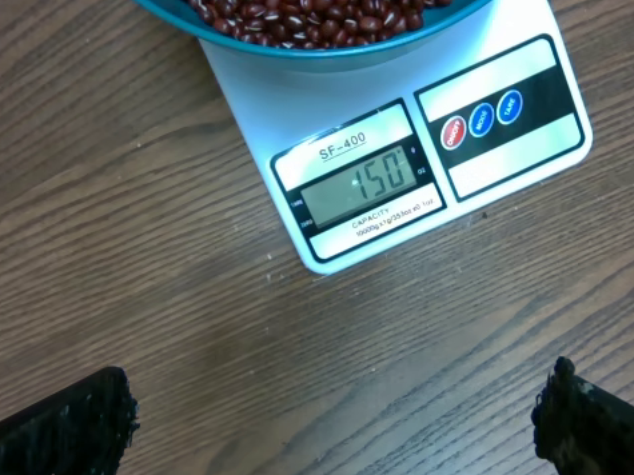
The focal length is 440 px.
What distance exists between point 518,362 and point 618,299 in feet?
0.203

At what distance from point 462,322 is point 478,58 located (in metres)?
0.130

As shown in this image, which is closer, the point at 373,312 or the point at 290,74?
the point at 290,74

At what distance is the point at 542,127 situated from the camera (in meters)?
0.198

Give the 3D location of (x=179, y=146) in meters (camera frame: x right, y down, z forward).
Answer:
(-0.070, -0.047, 0.227)

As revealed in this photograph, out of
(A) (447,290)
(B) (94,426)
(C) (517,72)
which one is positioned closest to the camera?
(B) (94,426)

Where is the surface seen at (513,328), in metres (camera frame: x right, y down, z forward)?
(0.103, 0.048, 0.220)

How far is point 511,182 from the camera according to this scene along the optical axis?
20.3 cm

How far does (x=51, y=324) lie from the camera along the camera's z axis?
23.5cm

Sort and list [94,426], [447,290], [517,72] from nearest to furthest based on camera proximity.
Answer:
[94,426]
[517,72]
[447,290]

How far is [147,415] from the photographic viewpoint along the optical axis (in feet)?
0.770

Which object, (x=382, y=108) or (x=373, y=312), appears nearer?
(x=382, y=108)

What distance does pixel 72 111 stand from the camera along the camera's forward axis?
0.752 ft

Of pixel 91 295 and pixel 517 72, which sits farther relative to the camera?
pixel 91 295

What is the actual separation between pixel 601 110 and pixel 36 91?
28.9 cm

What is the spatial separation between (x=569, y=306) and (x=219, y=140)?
0.201m

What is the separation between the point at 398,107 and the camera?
0.652 ft

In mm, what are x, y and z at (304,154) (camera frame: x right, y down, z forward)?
(-5, -39, 204)

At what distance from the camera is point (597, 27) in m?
0.210

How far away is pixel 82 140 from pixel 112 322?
95 mm

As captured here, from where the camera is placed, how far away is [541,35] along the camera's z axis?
0.192 meters

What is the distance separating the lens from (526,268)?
0.716 ft

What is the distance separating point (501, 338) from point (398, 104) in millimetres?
130
